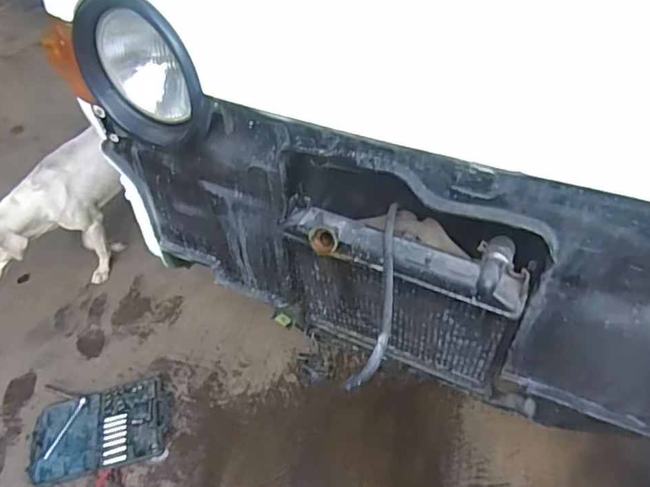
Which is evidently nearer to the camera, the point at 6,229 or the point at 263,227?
the point at 263,227

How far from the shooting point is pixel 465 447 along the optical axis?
1.405 meters

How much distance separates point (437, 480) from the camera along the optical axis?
135.2 cm

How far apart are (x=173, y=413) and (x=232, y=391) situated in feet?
0.565

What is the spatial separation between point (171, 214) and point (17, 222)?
71.5cm

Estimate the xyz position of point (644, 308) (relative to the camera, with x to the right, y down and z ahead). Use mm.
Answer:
(390, 79, 679)

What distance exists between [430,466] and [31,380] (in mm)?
1164

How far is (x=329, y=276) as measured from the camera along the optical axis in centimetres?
87.6

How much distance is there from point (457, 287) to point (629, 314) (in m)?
0.211

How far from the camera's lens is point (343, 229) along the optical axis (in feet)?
2.452

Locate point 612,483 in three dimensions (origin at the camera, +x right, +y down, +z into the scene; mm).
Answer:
(680, 571, 1313)

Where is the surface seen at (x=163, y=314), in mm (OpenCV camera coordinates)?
(-521, 228, 1709)

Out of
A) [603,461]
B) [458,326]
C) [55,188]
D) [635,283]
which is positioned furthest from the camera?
[55,188]

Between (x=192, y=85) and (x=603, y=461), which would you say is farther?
(x=603, y=461)

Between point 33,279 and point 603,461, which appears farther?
point 33,279

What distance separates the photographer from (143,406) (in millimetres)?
1498

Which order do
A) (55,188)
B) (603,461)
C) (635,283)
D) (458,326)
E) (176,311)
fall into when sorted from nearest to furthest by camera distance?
1. (635,283)
2. (458,326)
3. (603,461)
4. (55,188)
5. (176,311)

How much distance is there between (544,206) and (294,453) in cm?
104.4

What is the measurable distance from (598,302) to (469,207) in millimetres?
208

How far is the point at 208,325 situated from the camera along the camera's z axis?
65.80 inches

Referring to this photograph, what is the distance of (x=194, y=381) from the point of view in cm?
156.3

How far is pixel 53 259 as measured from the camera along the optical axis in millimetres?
1887

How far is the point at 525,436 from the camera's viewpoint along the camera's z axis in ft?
4.629
